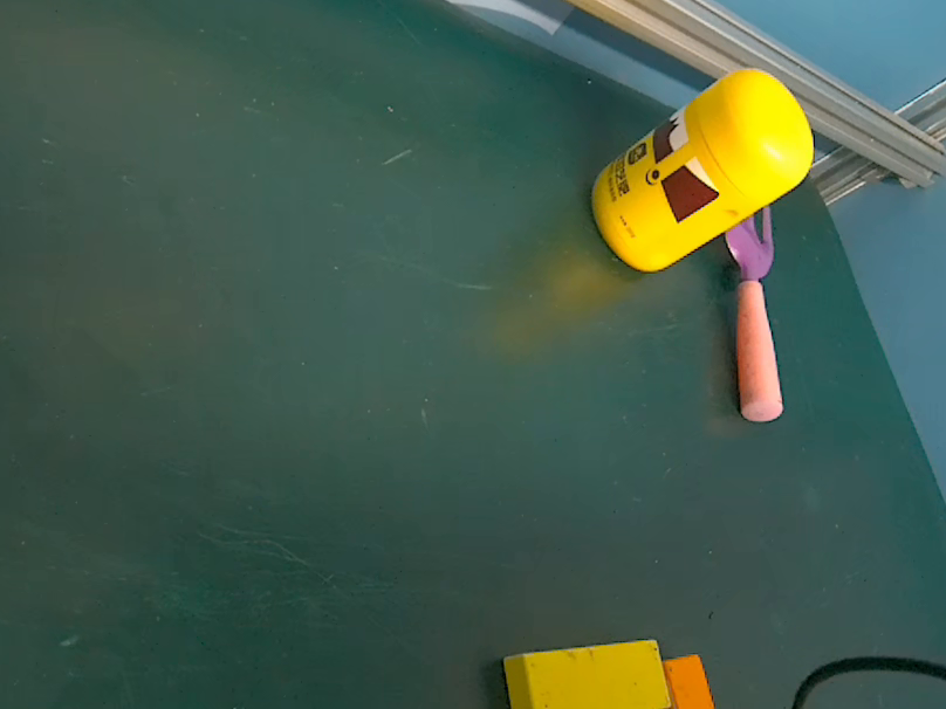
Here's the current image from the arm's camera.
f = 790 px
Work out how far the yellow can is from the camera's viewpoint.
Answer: About 420 mm.
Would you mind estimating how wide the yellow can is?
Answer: About 65 mm.
